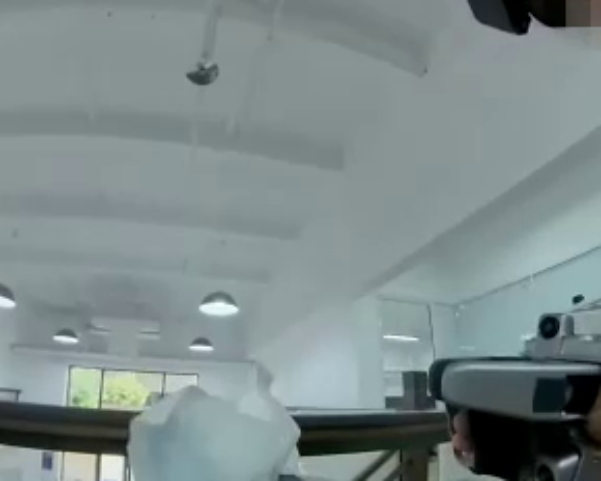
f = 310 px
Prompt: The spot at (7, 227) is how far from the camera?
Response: 396.2 cm

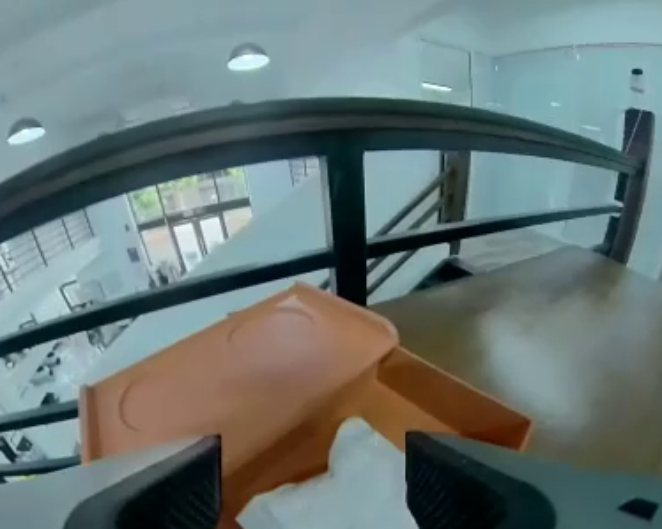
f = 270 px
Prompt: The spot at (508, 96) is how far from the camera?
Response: 370.1 cm

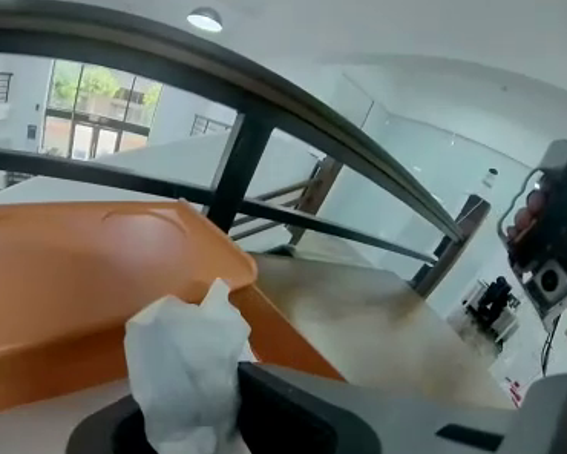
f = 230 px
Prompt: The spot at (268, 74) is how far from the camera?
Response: 33.4 cm

